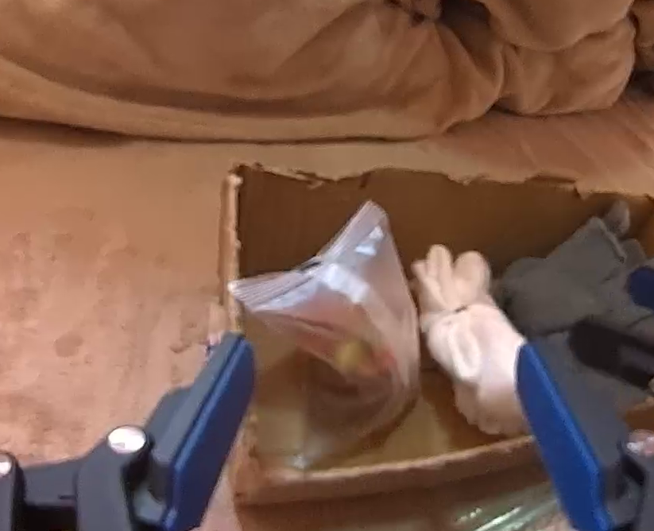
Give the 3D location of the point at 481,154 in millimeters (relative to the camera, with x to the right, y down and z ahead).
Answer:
(123, -89, 372)

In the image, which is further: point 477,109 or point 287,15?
point 477,109

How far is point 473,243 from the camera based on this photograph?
0.25 m

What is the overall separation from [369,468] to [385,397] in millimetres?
53

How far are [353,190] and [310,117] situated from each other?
0.15 meters

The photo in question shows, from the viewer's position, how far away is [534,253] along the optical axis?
260mm

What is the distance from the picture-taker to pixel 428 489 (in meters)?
0.19

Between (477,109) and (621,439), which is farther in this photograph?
(477,109)

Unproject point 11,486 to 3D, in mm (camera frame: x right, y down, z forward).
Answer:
(-57, 40, 67)

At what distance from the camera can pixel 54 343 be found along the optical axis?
197mm

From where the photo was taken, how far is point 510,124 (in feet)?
1.37

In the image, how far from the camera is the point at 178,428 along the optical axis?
0.09 metres

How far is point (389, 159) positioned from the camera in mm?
345

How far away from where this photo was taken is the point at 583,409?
0.08 meters

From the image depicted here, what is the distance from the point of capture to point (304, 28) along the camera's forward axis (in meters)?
0.29

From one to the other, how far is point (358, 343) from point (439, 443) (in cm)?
7.2

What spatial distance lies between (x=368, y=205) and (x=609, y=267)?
4.98 inches

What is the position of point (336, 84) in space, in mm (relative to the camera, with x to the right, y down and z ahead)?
(5, -128, 330)

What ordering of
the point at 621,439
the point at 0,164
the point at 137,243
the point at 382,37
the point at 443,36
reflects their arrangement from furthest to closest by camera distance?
the point at 443,36, the point at 382,37, the point at 0,164, the point at 137,243, the point at 621,439

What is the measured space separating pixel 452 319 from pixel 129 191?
0.648 ft

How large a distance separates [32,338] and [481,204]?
0.740 ft

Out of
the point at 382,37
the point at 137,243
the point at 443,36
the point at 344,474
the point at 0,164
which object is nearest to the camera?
the point at 344,474
